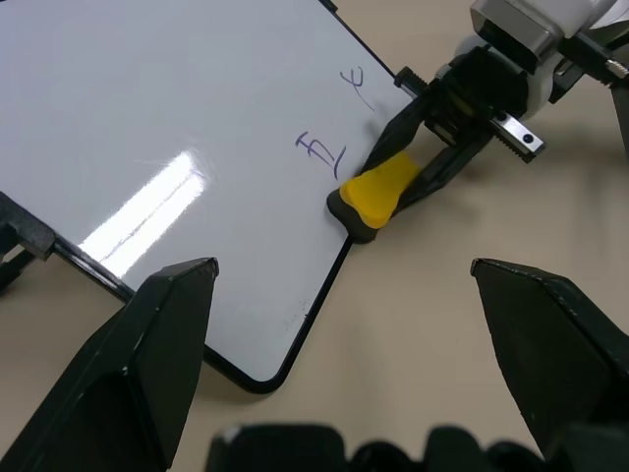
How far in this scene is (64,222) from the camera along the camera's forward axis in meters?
0.139

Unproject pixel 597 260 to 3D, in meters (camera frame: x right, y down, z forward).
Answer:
(0.166, 0.013, 0.225)

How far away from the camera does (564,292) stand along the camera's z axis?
0.235 ft

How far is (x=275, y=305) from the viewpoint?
17.8 centimetres

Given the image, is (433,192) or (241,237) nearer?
(241,237)

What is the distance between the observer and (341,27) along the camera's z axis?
301 mm

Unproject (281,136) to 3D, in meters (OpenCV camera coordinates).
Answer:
(-0.019, -0.057, 0.218)

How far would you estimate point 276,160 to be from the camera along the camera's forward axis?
209 millimetres

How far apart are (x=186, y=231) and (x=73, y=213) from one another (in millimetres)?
42

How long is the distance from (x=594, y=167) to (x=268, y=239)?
24.9 centimetres

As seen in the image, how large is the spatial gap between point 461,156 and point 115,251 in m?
0.190

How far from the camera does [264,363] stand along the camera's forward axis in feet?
0.542

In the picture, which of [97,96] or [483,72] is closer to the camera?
[97,96]

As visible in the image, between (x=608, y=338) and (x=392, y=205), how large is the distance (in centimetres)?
16.9

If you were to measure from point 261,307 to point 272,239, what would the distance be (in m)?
0.035

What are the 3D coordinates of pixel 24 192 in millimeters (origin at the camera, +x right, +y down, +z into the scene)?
(-102, -16, 135)

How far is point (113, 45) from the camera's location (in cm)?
17.7

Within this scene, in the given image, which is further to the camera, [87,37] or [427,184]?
[427,184]

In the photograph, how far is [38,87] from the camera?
0.491ft

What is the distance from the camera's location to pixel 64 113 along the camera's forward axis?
152mm

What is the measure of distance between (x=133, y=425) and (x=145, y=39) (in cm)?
18.8
